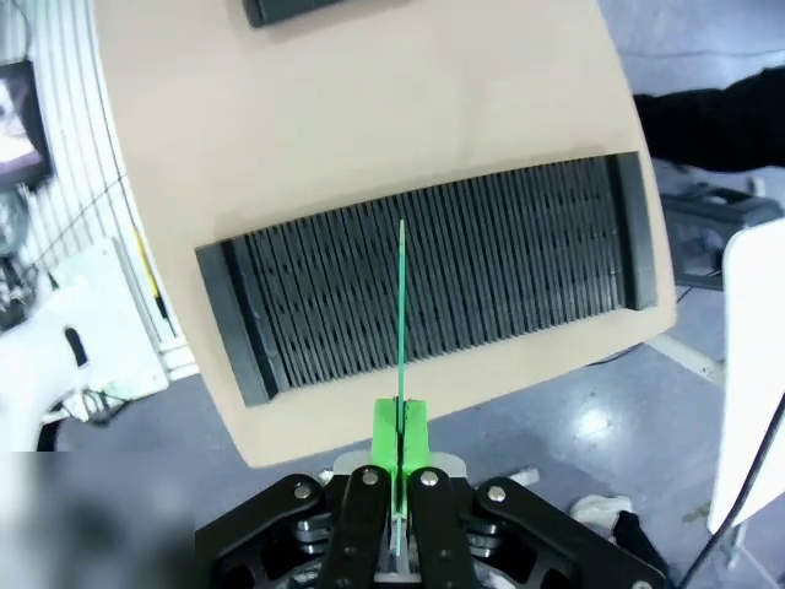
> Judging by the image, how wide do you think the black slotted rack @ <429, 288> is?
178 millimeters
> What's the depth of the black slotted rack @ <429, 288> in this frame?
457 millimeters
